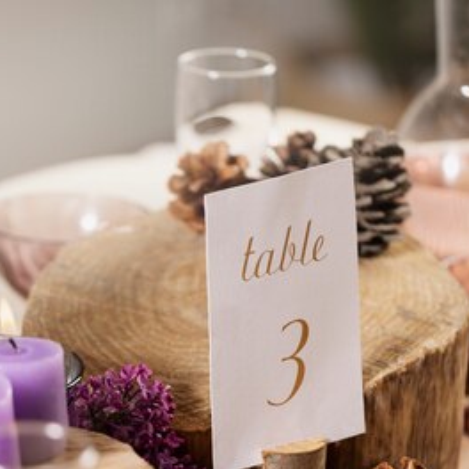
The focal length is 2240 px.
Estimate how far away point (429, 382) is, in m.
1.267
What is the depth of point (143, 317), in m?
1.337
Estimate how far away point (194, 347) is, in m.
1.291
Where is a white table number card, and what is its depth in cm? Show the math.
Location: (285, 313)
Edge pixels: (260, 462), (292, 174)
Size in pixels = sqrt((292 - 260)^2 + (462 - 174)^2) = 290 px
Actual size ≈ 15.1 cm
Depth = focal length * actual size / size in pixels = 2240 * 15.1 / 290 = 116.6 cm
